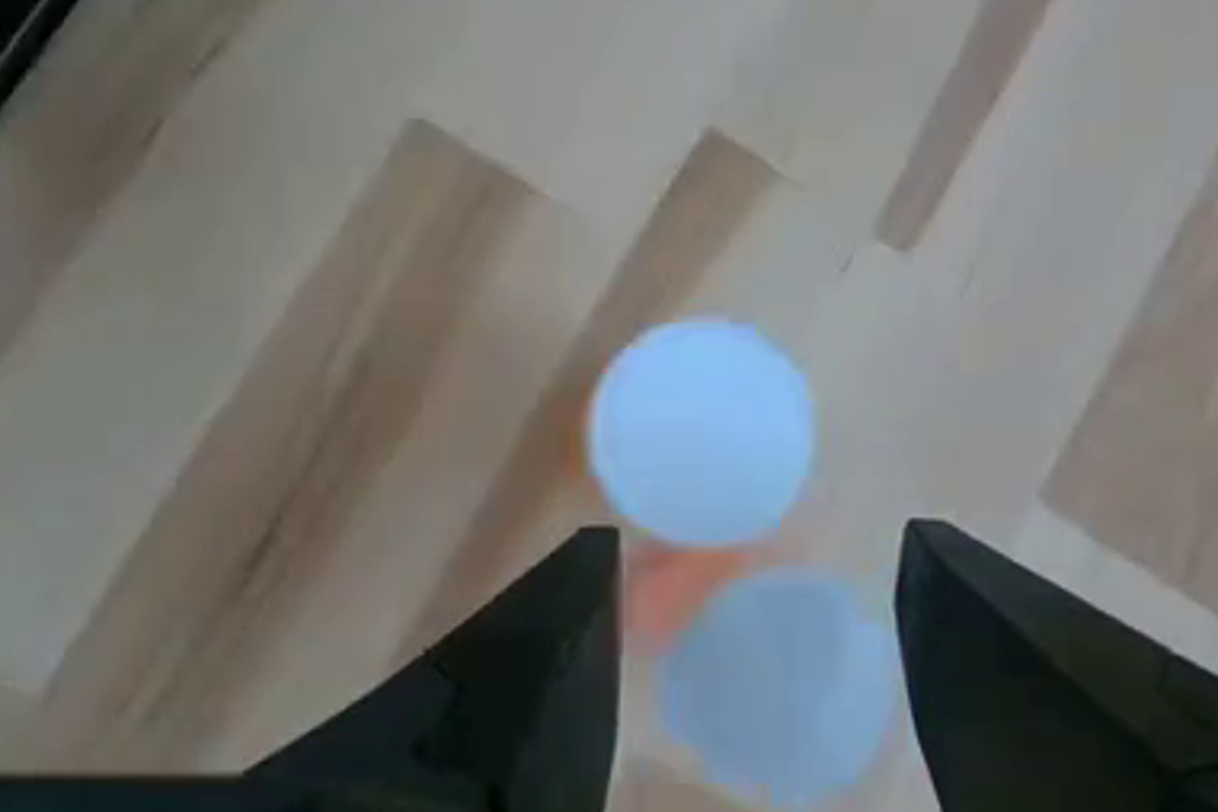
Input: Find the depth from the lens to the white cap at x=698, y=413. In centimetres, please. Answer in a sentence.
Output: The camera is 11.7 cm from the white cap at x=698, y=413.
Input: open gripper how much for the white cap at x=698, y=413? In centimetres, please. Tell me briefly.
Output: About 2.6 cm.
